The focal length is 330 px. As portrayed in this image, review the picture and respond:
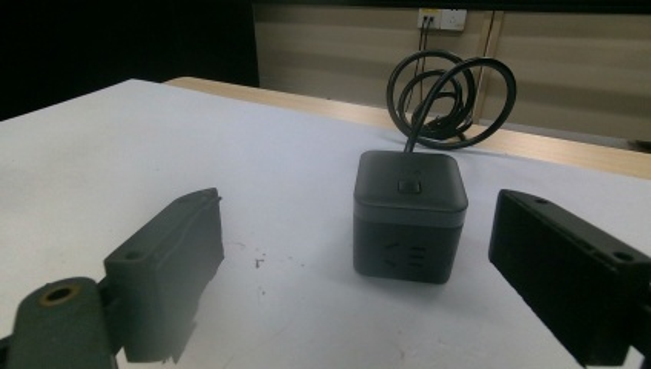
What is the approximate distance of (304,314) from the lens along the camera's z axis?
0.184 m

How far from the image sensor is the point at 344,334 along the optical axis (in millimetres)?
173

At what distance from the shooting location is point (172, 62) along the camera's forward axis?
1.005 m

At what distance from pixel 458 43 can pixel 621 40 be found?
480 mm

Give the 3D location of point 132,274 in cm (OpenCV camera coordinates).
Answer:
(-3.6, 1.7, 6.3)

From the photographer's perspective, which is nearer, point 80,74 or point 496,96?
point 80,74

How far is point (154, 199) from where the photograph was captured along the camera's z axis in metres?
0.282

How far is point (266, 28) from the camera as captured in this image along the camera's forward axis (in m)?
1.598

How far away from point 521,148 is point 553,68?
104.6cm

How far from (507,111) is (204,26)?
103.7 cm

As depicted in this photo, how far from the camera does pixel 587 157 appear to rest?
34.5 cm

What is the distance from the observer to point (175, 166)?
0.324 meters

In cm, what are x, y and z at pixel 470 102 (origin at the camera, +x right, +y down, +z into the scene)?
(14.4, -8.2, 32.7)

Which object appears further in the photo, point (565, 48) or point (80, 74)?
point (565, 48)

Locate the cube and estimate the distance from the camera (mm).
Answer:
[410, 216], 172 mm

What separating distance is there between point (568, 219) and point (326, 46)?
1560 mm

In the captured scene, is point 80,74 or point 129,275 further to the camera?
point 80,74

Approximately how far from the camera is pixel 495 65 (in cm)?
26.5
